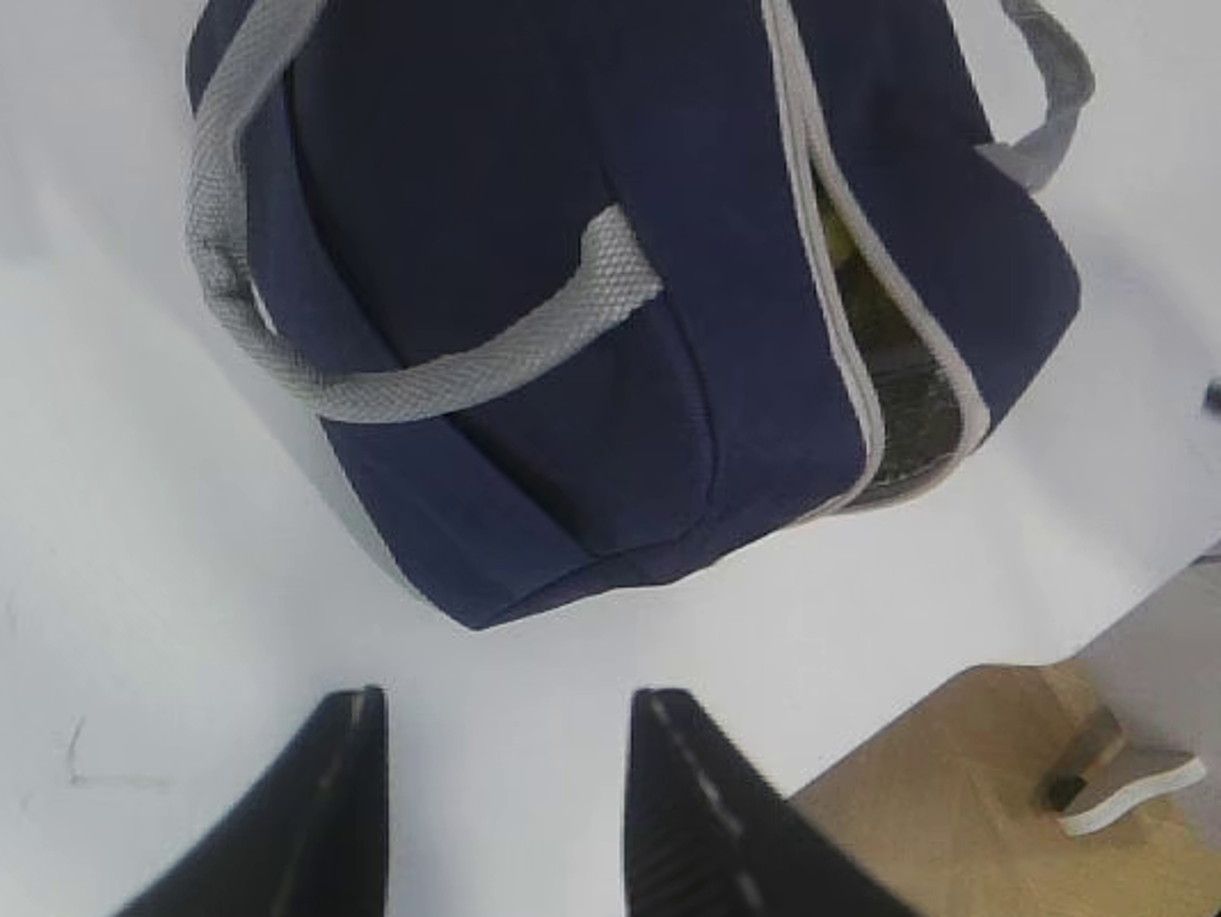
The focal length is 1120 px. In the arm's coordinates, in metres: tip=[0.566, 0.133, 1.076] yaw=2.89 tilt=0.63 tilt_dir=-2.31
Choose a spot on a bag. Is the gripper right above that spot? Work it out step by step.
Bag: pixel (776, 277)
Going straight down, the gripper lands at: (226, 719)
Error right in the picture ≈ 0.089 m
Error up in the picture ≈ 0.099 m
Picture right, in the arm's axes = (cos(yaw), sin(yaw)) = (cos(2.89), sin(2.89)) = (-0.969, 0.249)
Picture up, in the arm's axes = (-sin(yaw), cos(yaw)) = (-0.249, -0.969)
Move = error right × picture right + error up × picture up = 0.089 × (-0.969, 0.249) + 0.099 × (-0.249, -0.969) = (-0.111, -0.074) m
New position = tip + move = (0.566, 0.133) + (-0.111, -0.074) = (0.455, 0.059) m
Length of the move = √((-0.111)² + (-0.074)²) = 0.133 m
Lined up (within 0.02 m)? 0.133 ≥ 0.02, so no
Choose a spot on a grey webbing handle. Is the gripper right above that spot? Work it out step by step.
Grey webbing handle: pixel (1030, 158)
Going straight down, the gripper lands at: (226, 719)
Error right in the picture ≈ 0.205 m
Error up in the picture ≈ 0.165 m
Picture right, in the arm's axes = (cos(yaw), sin(yaw)) = (cos(2.89), sin(2.89)) = (-0.969, 0.249)
Picture up, in the arm's axes = (-sin(yaw), cos(yaw)) = (-0.249, -0.969)
Move = error right × picture right + error up × picture up = 0.205 × (-0.969, 0.249) + 0.165 × (-0.249, -0.969) = (-0.240, -0.109) m
New position = tip + move = (0.566, 0.133) + (-0.240, -0.109) = (0.326, 0.024) m
Length of the move = √((-0.240)² + (-0.109)²) = 0.264 m
Lined up (within 0.02 m)? 0.264 ≥ 0.02, so no
